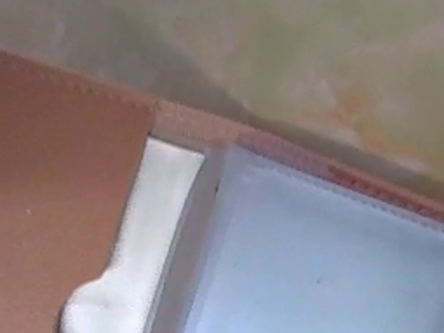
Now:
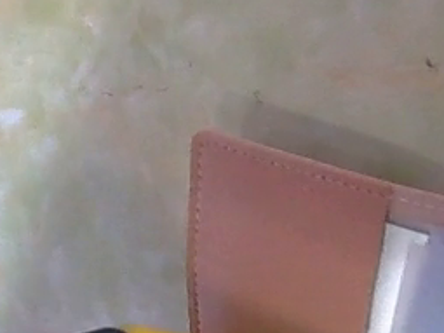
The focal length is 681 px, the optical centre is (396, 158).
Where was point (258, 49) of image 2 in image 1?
out of view
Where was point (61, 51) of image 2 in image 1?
out of view
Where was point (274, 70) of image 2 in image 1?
out of view
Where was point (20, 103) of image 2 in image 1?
out of view
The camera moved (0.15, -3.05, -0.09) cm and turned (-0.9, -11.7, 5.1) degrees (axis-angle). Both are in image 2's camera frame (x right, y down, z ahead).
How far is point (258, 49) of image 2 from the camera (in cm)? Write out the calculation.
Match in image 1: out of view, so can't triangulate
Estimated depth ~ 17.8 cm
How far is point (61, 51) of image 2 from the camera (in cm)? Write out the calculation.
Match in image 1: out of view, so can't triangulate
Estimated depth ~ 23.1 cm
